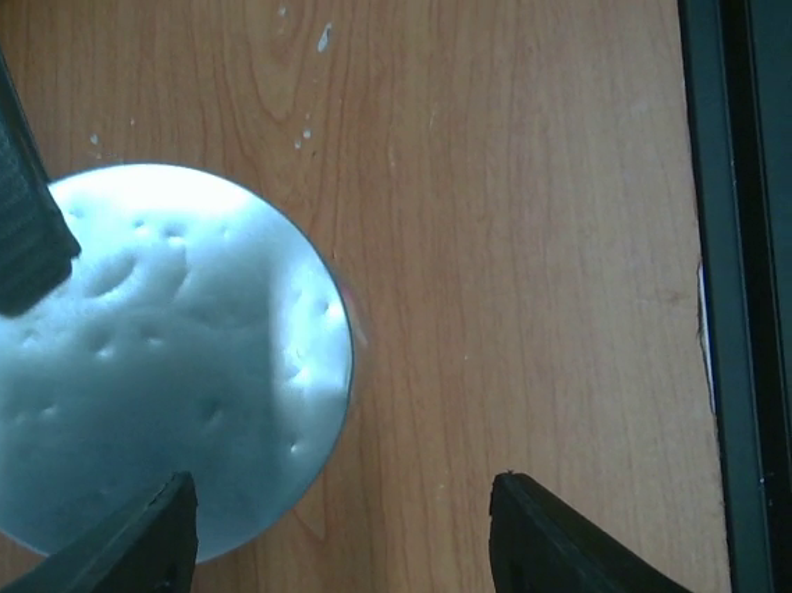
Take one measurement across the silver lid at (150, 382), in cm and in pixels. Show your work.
True size ≈ 6.6 cm
Edges: (57, 288), (281, 515)
Apparent size = sqrt((281 - 57)^2 + (515 - 288)^2) = 319 px
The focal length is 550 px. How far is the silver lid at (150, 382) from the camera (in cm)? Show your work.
Distance = focal length * true size / apparent size = 550 * 6.6 / 319 = 11.4 cm
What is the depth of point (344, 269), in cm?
18.7
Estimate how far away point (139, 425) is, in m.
0.11
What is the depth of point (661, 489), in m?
0.17
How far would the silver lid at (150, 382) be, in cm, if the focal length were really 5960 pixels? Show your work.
Distance = focal length * true size / apparent size = 5960 * 6.6 / 319 = 123.3 cm
